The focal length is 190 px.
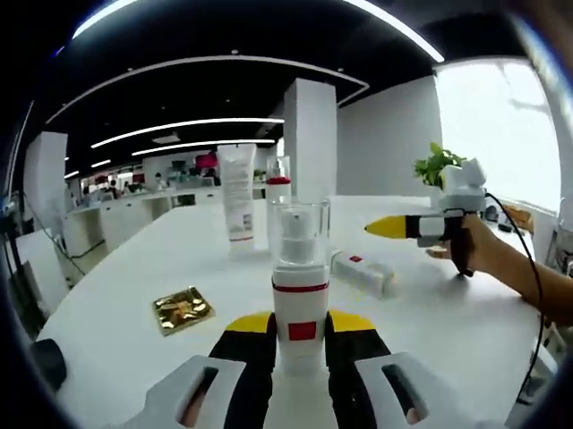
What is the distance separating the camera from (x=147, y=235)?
1.384ft

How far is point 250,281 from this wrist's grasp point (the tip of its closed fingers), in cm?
13.4

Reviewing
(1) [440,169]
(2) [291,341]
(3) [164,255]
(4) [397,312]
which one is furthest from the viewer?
(1) [440,169]

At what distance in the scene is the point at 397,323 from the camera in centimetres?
15.5

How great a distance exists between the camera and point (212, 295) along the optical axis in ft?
0.674

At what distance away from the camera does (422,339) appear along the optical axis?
0.126 m

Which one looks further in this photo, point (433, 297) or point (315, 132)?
point (315, 132)

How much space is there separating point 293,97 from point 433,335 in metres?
3.534

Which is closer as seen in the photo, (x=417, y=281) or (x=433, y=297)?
(x=433, y=297)

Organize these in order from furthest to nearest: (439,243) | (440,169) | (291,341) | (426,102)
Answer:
(426,102) > (440,169) > (439,243) > (291,341)

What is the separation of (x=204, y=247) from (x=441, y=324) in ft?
1.349

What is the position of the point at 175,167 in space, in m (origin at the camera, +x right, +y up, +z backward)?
(-3.043, 1.477, -3.933)

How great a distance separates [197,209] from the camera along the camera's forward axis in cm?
79.0

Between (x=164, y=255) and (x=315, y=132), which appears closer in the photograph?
(x=164, y=255)

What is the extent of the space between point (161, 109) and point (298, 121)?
302.7 centimetres

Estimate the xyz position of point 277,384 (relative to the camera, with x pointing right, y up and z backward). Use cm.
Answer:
(-1.3, -11.3, -10.0)

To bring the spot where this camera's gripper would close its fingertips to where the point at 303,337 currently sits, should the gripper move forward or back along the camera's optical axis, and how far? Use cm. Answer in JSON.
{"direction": "back", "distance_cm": 2.7}

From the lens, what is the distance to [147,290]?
0.192 m

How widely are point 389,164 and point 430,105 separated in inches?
48.66

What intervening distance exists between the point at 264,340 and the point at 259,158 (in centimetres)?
561.8

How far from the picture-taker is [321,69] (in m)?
2.215

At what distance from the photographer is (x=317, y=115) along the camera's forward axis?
2875 millimetres

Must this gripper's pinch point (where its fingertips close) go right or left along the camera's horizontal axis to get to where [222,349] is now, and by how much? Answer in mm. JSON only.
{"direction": "left", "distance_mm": 29}

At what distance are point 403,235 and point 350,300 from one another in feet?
0.333

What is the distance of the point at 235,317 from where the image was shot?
17.1 cm

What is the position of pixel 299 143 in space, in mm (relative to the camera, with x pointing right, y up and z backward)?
(62, 1363, -2928)

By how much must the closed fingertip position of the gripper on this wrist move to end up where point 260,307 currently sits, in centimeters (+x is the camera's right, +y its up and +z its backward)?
(-3.5, -3.8, -6.6)
